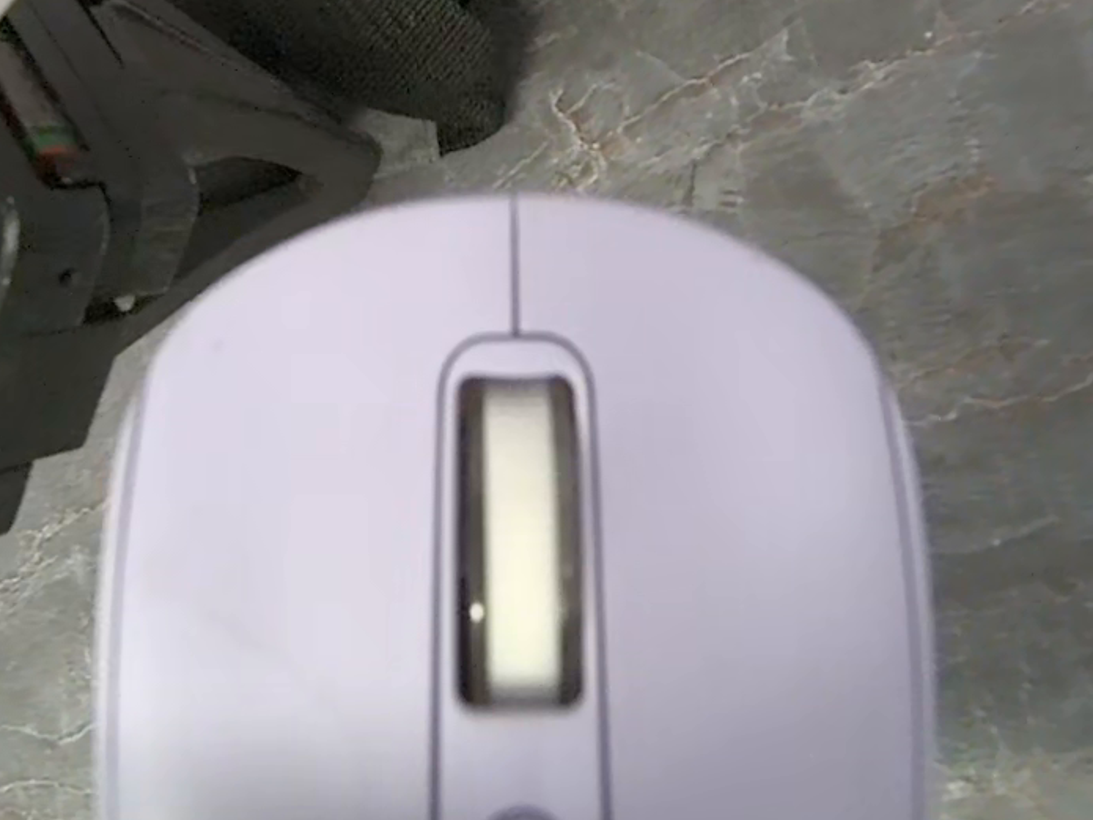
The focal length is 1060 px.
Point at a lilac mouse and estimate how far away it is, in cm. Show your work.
Location: (513, 683)
Opposite edges: (98, 715), (931, 715)
Span in pixels = 931 - 98 = 833 px
Physical span: about 5.4 cm
Depth = focal length * physical span / span in pixels = 1060 * 5.4 / 833 = 6.9 cm
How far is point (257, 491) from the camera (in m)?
0.070
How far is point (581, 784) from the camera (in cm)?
6.3
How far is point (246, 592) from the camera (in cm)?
6.8
